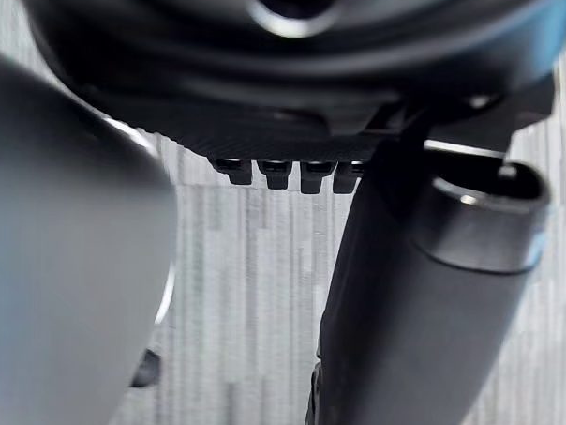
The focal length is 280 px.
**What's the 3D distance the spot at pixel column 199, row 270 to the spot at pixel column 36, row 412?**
49.1 cm

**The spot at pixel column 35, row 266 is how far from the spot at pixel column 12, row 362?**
2.4 cm

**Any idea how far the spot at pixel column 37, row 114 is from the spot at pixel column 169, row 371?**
57.2 cm

